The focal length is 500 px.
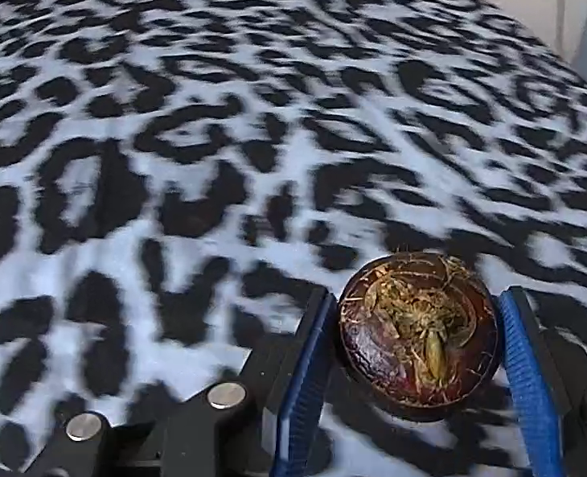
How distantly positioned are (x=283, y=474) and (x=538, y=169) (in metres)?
0.283

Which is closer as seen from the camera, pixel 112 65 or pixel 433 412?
pixel 433 412

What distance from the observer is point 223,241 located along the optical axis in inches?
9.29

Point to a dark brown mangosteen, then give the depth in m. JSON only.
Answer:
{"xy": [417, 347], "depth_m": 0.105}

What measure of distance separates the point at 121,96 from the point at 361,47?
197 millimetres

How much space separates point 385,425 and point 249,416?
0.372 feet

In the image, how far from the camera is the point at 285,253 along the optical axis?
0.234 m

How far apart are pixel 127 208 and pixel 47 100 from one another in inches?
4.66

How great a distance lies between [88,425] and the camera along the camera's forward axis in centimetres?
7.9

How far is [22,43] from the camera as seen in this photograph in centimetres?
33.5

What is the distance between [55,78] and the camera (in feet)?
1.014

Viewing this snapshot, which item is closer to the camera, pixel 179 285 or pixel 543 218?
pixel 179 285

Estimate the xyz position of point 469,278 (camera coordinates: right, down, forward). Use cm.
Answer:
(4.2, 1.0, 11.6)

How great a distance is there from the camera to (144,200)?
0.244 meters

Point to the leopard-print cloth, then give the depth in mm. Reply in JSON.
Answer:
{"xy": [102, 166], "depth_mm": 253}

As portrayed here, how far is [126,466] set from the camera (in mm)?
77

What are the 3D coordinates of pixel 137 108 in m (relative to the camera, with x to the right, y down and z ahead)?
(-0.100, -0.076, 0.290)

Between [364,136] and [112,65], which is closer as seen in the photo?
[364,136]

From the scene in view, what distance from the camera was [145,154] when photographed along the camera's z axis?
262 mm
